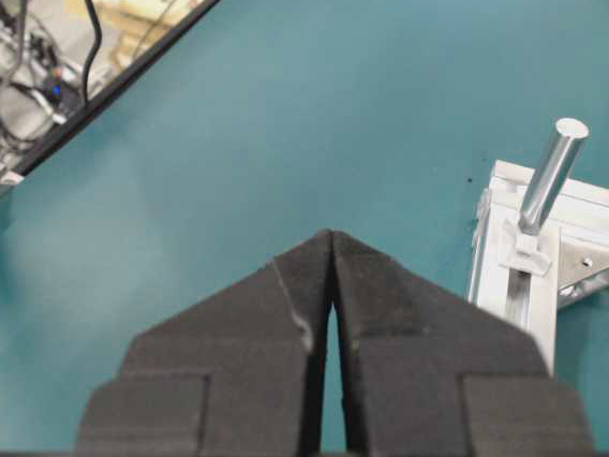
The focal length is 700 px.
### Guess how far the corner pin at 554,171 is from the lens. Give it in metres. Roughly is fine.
~0.24 metres

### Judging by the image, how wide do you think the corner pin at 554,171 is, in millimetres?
~11 millimetres

